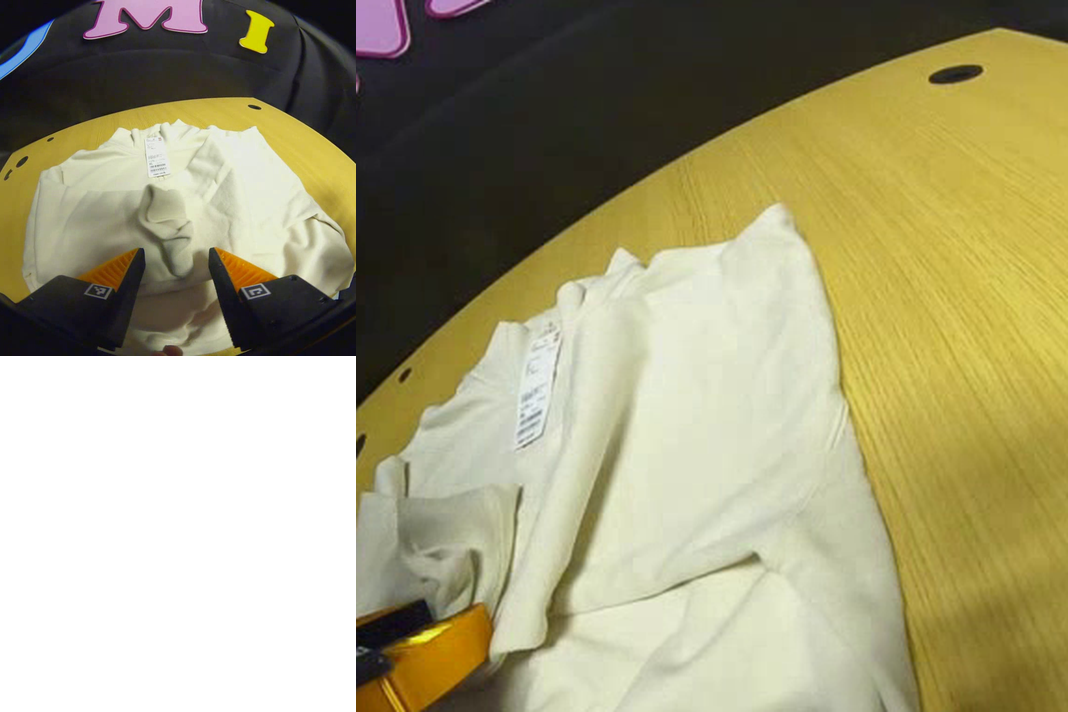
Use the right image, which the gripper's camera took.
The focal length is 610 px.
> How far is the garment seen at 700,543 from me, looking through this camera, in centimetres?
Around 23.9 cm.
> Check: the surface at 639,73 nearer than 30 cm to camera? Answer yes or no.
No
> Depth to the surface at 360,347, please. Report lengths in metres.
That's 0.702 m.
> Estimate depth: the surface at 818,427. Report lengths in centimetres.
25.1 cm or so.
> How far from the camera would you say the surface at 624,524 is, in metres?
0.285 m from the camera.
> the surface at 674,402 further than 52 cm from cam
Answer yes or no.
No
